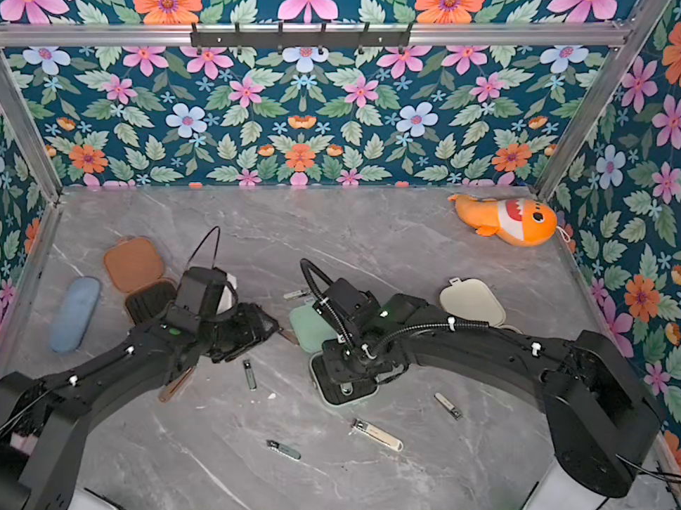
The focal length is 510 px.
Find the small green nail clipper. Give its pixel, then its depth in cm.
(285, 449), 85.1 cm
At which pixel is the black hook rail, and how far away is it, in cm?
(280, 38), 94.0 cm
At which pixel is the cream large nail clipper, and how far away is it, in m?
(362, 427), 0.867 m
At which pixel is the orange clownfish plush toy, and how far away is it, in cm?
(516, 220), 105.7 cm
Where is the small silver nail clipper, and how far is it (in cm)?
(449, 405), 89.2 cm
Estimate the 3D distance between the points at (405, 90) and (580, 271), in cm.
56.1
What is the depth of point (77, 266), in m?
1.091
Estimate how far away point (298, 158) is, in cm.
120.4
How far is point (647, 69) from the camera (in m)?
0.940
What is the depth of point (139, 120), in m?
1.116
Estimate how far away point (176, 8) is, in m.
0.923
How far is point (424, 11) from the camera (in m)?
0.932
